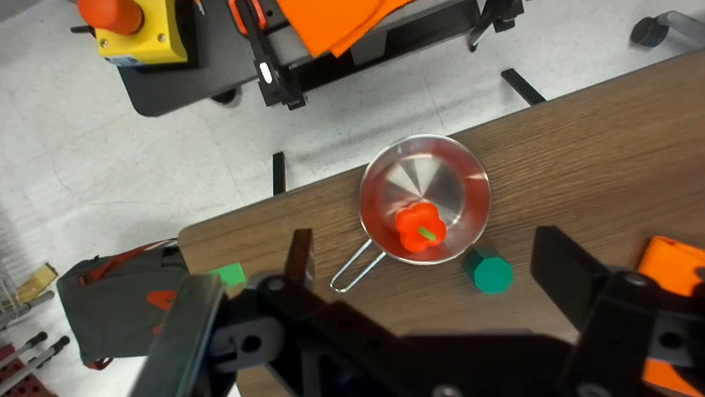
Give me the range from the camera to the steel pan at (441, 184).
About 44.8 cm.

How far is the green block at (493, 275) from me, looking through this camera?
About 41.5 cm.

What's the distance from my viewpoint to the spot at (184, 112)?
About 116.7 cm.

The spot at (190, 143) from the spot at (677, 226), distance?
About 112.7 cm.

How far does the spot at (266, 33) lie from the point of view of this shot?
About 42.5 cm.

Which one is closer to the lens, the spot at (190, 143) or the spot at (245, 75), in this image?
The spot at (245, 75).

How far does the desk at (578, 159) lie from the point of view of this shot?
About 44.0 cm.

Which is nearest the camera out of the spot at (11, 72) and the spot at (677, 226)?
The spot at (677, 226).

